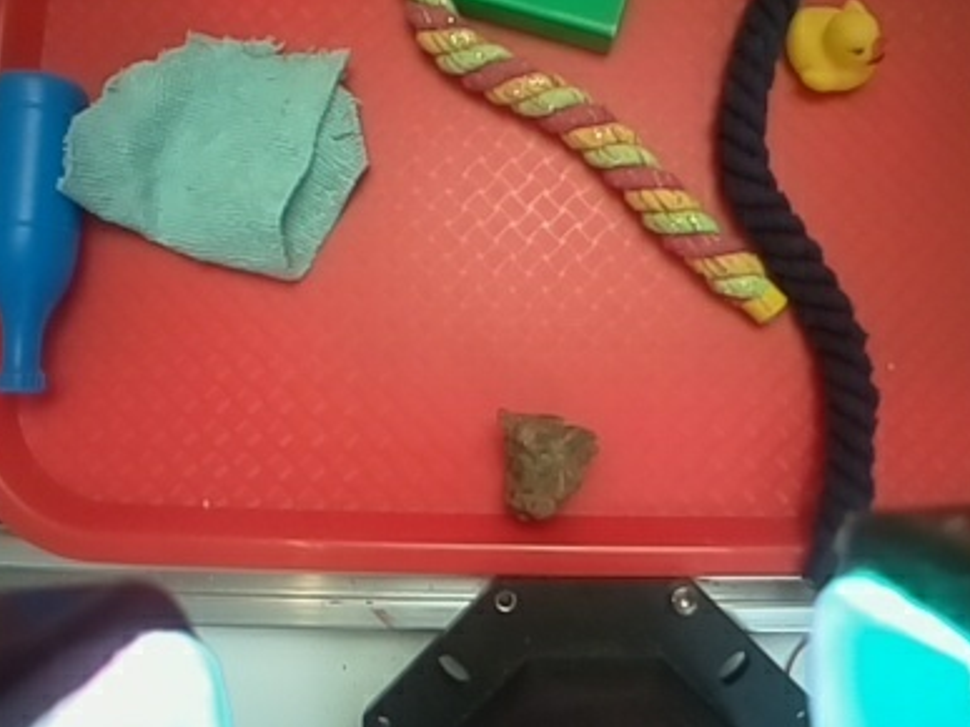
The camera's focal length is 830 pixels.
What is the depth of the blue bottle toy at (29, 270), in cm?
26.9
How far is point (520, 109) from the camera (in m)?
0.290
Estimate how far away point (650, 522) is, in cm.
28.1
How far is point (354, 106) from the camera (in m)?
0.285
